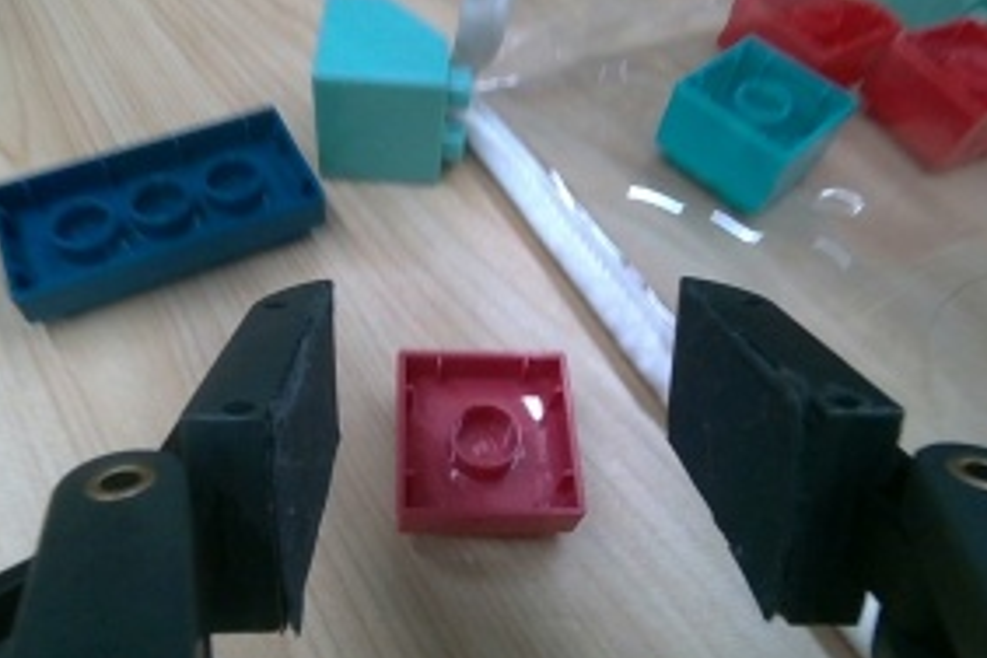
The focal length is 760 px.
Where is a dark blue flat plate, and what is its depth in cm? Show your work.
Position in the image: (155, 208)
Endpoints: (0, 259), (310, 172)
Size in the image = √((310 - 0)² + (259 - 172)²) = 322 px
Actual size ≈ 6.4 cm
Depth = focal length · actual size / size in the image = 760 · 6.4 / 322 = 15.1 cm
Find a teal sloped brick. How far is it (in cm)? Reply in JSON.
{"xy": [383, 89], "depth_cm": 16.2}
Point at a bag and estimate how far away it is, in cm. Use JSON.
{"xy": [929, 264], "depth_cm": 18.2}
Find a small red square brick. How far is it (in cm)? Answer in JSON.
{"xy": [491, 442], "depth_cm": 14.1}
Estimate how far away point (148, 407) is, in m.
0.15
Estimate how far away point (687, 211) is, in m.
0.19
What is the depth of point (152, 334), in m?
0.16
